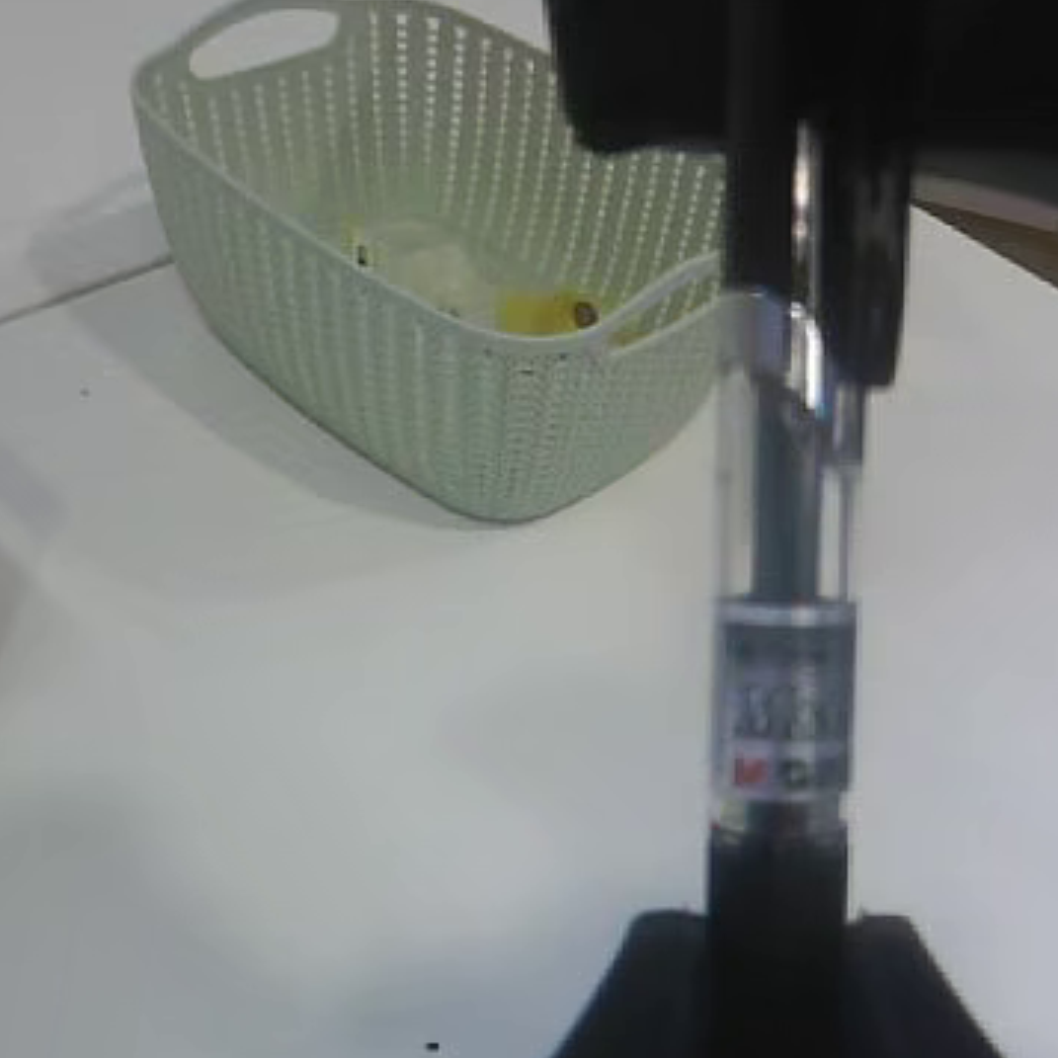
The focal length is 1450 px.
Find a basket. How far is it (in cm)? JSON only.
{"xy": [425, 111], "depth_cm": 59.8}
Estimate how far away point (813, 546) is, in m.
0.103
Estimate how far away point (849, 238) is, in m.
0.100
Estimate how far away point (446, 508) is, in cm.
51.8
